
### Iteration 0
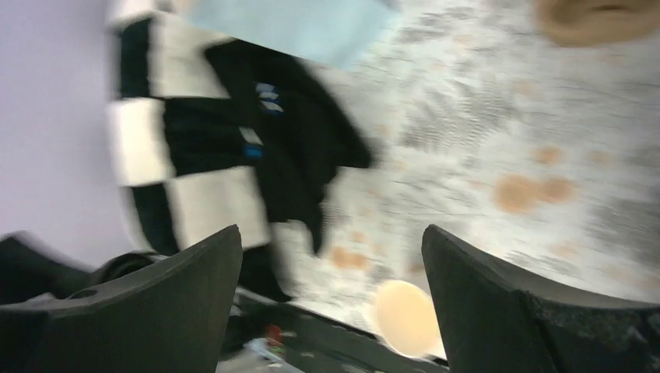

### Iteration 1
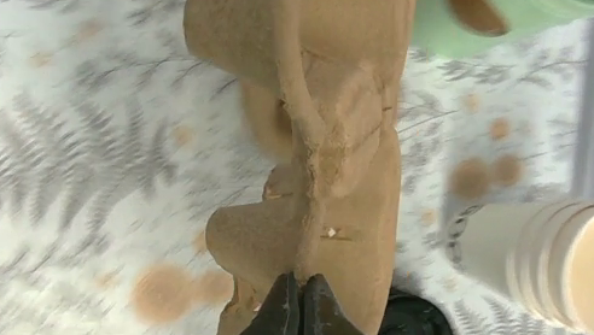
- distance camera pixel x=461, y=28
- 15.3 inches
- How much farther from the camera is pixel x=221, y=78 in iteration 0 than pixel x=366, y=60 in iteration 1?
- 17.1 inches
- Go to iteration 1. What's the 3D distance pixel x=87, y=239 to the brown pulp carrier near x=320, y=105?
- 11.9 inches
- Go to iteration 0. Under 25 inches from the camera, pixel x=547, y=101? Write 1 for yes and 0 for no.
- 1
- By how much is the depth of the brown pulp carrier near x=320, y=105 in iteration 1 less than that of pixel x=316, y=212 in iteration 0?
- 17.1 inches
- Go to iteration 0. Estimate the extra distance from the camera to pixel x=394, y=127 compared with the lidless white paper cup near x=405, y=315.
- 3.9 inches
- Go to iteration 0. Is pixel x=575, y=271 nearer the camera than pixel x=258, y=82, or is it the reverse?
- pixel x=575, y=271
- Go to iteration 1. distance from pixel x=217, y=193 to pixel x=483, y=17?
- 9.0 inches
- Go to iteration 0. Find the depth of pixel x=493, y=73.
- 15.6 inches
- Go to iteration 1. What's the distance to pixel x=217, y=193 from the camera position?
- 15.9 inches
